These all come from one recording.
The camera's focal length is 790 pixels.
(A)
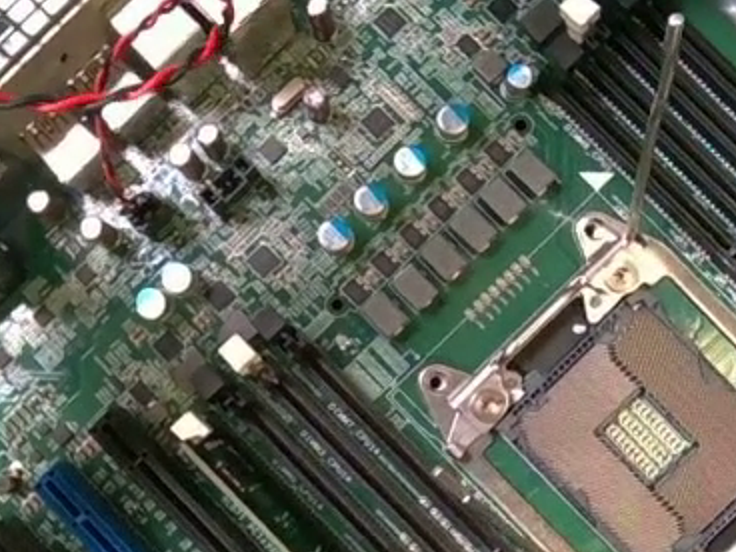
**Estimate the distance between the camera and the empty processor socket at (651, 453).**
0.199 m

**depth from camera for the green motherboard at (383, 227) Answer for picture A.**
0.207 m

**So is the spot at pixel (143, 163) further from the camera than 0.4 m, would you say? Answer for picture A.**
nope

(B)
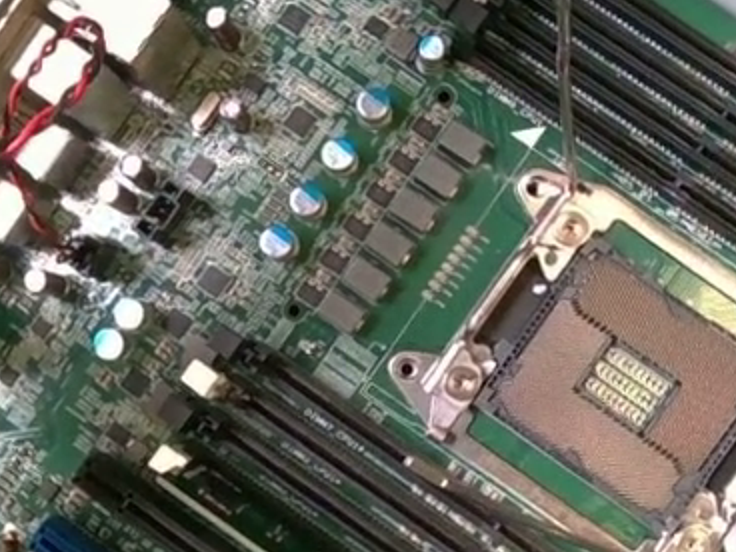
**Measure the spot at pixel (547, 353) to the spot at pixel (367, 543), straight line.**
0.066 m

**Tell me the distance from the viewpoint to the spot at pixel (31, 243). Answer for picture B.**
0.207 m

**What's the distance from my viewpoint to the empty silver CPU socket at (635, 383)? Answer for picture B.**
0.198 m

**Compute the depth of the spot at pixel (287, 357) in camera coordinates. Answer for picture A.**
0.189 m

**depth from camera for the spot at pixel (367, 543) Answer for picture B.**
0.193 m

